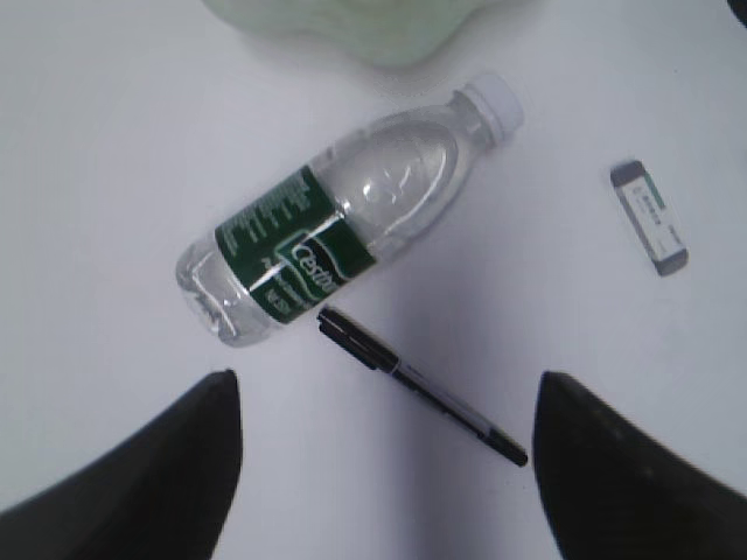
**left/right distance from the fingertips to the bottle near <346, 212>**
Roughly 15 millimeters to the left for the bottle near <346, 212>.

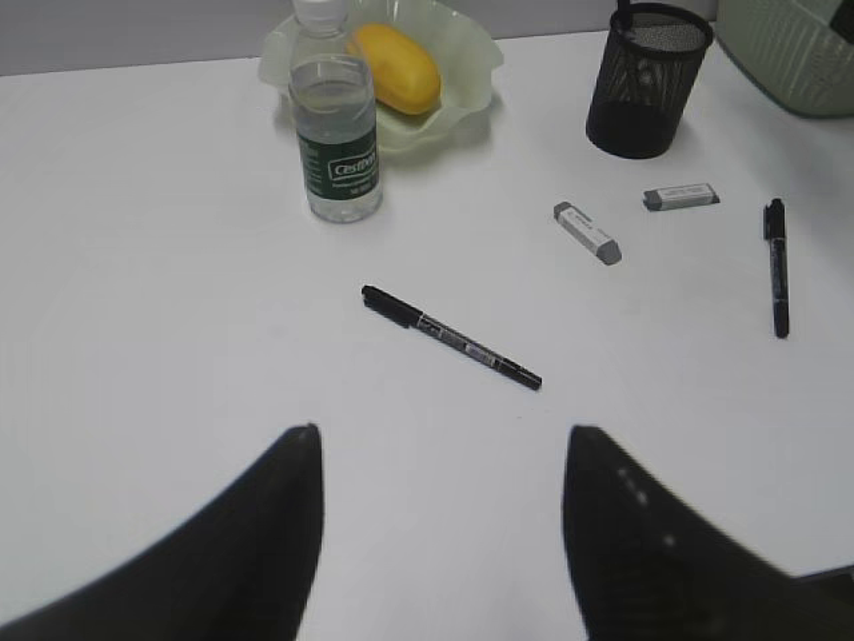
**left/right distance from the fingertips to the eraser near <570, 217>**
Roughly 107 millimeters to the right for the eraser near <570, 217>.

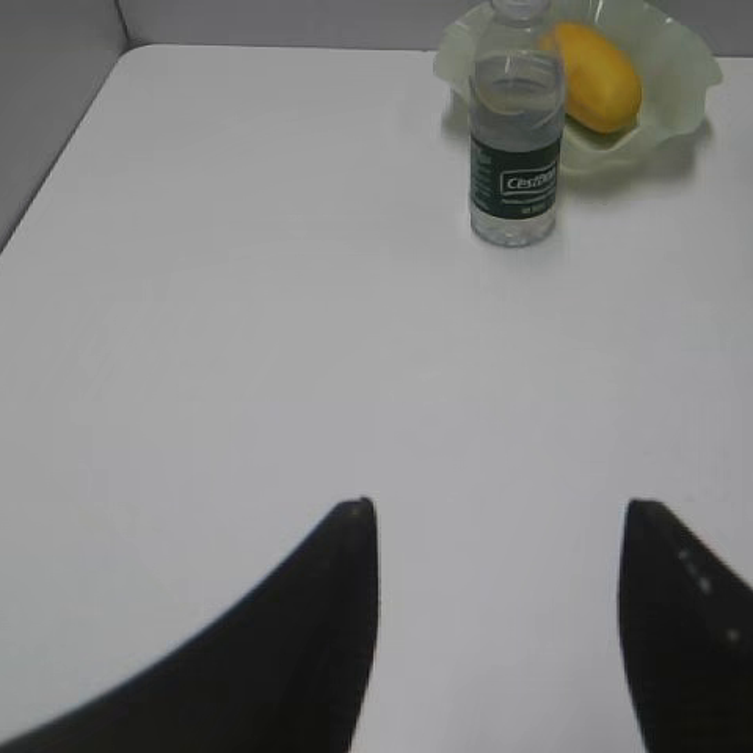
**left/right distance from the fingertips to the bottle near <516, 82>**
Roughly 16 millimeters to the right for the bottle near <516, 82>.

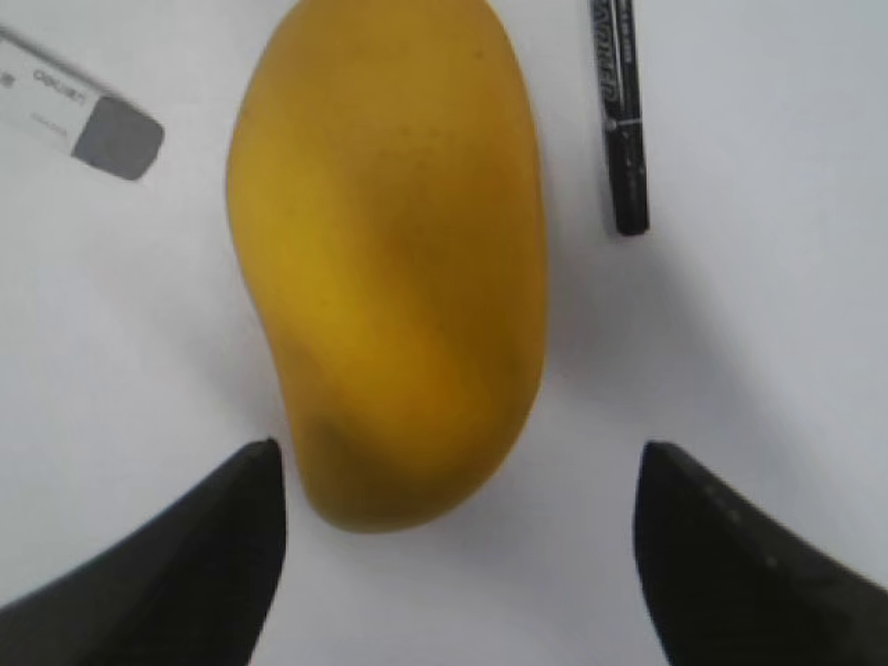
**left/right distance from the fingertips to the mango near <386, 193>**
Roughly 12 millimeters to the left for the mango near <386, 193>.

